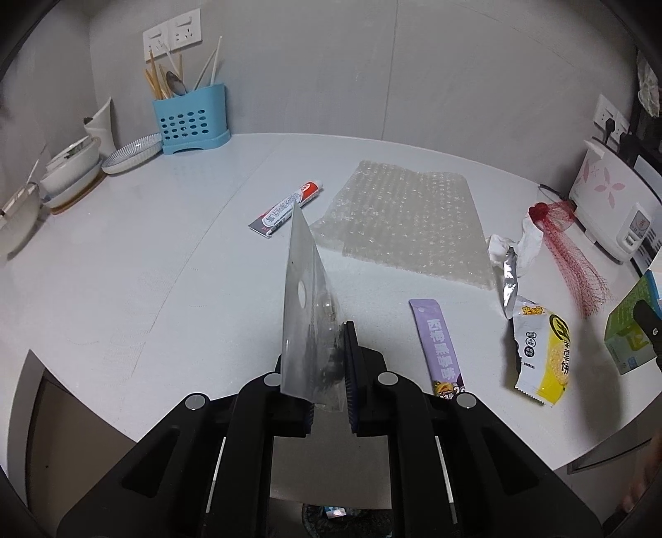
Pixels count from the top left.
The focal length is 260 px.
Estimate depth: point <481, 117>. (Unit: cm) Approx. 37.0 cm.
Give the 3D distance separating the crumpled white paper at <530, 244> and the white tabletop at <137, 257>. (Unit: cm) Approx. 43.1 cm.
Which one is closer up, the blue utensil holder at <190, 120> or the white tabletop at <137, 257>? The white tabletop.
